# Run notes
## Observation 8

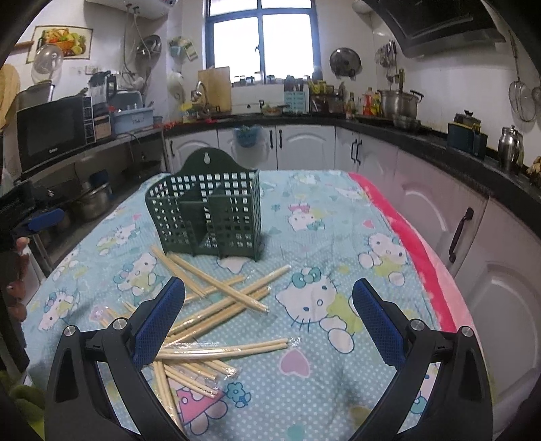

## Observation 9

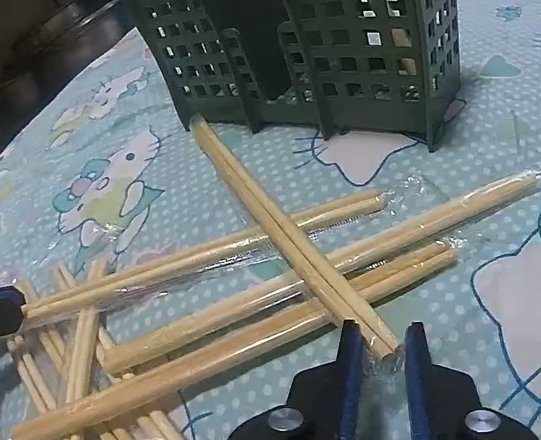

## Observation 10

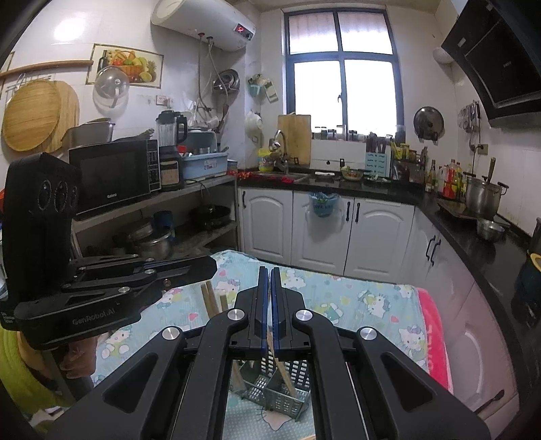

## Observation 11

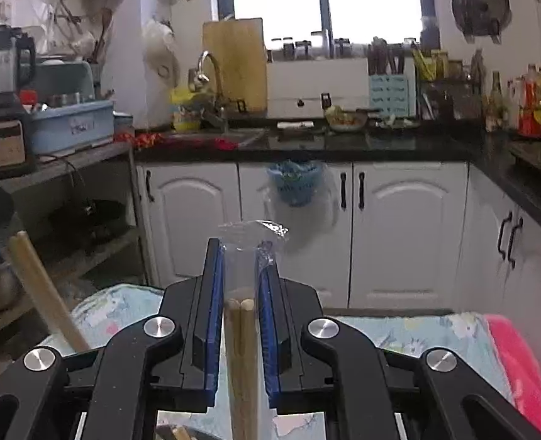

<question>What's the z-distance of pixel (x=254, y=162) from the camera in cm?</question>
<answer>135.8</answer>
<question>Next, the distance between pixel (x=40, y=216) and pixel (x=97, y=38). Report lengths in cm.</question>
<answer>84.7</answer>
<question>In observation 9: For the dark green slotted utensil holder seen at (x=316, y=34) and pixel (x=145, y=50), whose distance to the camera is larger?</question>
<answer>pixel (x=145, y=50)</answer>
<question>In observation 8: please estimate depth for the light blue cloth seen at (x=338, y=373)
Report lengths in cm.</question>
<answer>15.4</answer>
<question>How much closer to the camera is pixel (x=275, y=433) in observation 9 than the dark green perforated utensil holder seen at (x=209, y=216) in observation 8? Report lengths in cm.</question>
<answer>23.8</answer>
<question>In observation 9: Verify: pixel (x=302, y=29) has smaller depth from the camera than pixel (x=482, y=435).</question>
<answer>No.</answer>
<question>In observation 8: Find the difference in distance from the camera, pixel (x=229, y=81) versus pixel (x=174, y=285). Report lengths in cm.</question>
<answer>148.4</answer>
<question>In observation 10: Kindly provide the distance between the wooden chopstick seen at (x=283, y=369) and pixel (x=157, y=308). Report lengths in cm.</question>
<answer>41.5</answer>
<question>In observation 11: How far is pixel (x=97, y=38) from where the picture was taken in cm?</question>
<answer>150.2</answer>
